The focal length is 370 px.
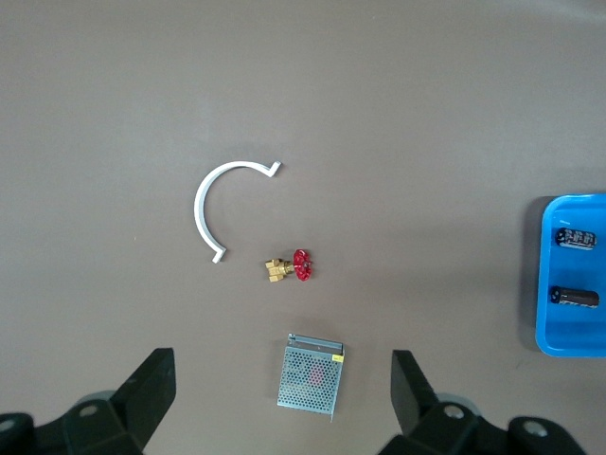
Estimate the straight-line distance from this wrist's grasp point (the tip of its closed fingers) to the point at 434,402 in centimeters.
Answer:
7.1

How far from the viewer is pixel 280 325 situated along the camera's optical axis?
2.136 feet

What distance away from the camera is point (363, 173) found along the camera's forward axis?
60.9 cm

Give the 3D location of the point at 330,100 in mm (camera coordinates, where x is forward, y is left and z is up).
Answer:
(597, -41, 214)

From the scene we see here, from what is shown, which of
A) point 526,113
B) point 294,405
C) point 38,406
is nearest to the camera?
point 526,113

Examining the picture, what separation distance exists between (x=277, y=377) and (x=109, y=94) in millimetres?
575

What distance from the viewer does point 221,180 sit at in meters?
0.625

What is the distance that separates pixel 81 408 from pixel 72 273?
2.191 ft

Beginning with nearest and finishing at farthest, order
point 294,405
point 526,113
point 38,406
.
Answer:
point 526,113 → point 294,405 → point 38,406

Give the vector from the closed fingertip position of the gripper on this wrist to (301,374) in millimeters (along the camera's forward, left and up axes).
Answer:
(465, -3, -184)

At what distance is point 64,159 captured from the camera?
2.096 ft

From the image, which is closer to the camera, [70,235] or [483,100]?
[483,100]

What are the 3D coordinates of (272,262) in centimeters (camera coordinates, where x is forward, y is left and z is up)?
(61.6, 5.7, -5.1)

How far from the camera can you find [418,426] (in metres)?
0.102

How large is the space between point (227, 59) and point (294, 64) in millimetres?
110

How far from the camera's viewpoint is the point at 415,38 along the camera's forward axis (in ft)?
1.893

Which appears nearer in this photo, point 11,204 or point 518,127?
point 518,127

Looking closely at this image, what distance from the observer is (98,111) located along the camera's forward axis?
0.624 metres

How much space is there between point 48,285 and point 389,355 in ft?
2.077

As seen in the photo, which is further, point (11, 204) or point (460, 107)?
point (11, 204)

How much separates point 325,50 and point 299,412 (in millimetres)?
630

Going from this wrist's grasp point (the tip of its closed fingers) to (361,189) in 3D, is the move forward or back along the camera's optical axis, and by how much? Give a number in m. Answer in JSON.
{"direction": "forward", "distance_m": 0.448}

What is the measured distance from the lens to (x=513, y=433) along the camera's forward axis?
0.095 m

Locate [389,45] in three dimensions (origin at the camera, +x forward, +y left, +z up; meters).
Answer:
(0.581, -0.133, 0.295)

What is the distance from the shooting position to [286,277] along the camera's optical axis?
0.639 metres

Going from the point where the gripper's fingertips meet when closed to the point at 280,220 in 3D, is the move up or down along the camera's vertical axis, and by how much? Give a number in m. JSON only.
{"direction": "up", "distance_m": 0.081}

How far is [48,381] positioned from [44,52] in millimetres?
596
